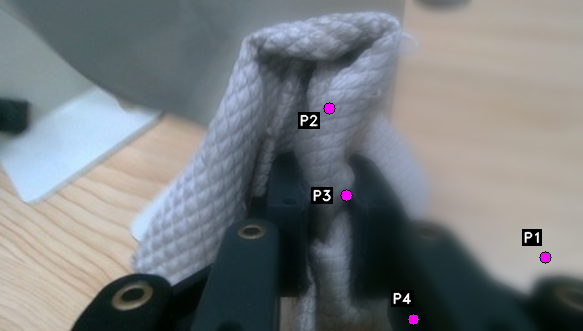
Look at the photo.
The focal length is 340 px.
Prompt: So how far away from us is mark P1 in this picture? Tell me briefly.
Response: Mark P1 appears at a camera distance of 5.4 inches.

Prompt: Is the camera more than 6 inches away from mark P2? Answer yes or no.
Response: no

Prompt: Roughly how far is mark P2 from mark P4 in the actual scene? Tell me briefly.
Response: The actual distance between mark P2 and mark P4 is close to 2.0 inches.

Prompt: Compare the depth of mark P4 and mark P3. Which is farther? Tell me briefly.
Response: Depth comparison of mark P4 and mark P3: the farther is mark P3.

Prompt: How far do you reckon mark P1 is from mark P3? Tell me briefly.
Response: From mark P1 to mark P3 it is 4.3 inches.

